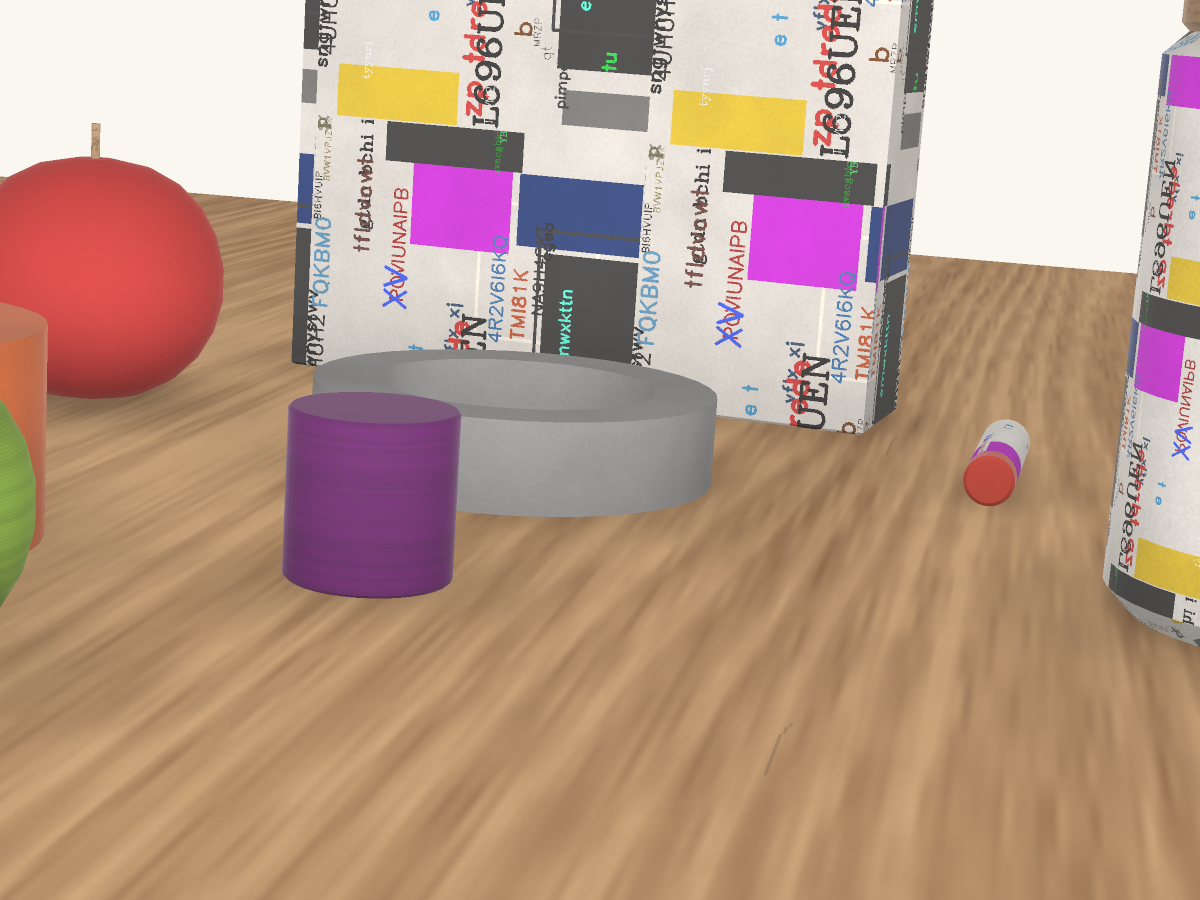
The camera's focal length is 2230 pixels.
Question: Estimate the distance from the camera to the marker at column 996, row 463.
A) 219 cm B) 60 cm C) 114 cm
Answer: B

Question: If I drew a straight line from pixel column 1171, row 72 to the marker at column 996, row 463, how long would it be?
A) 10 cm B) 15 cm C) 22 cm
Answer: B

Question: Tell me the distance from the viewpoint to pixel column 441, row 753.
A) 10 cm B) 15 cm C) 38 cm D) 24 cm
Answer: C

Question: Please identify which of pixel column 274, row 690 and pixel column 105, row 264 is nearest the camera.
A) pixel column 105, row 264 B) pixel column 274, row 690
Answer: B

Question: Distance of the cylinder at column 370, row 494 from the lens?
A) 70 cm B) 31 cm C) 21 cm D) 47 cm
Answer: D

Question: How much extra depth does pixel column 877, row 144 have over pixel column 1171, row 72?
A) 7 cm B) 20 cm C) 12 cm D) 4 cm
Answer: B

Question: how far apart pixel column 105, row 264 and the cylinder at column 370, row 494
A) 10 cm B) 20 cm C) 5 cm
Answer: B

